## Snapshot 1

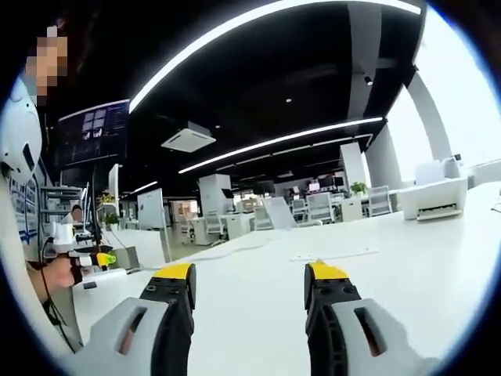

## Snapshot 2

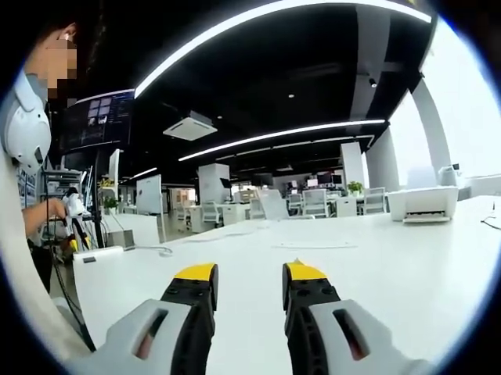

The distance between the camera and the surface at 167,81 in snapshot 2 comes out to 77 inches.
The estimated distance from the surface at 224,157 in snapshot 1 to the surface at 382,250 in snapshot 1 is 185 inches.
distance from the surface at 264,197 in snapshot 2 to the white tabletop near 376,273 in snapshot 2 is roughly 53 inches
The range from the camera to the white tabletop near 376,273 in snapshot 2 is 9 inches.
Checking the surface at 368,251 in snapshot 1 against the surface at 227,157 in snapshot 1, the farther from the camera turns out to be the surface at 227,157 in snapshot 1.
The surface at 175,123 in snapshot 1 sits 113 inches from the camera.
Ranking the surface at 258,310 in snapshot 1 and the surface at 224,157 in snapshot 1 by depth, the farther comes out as the surface at 224,157 in snapshot 1.
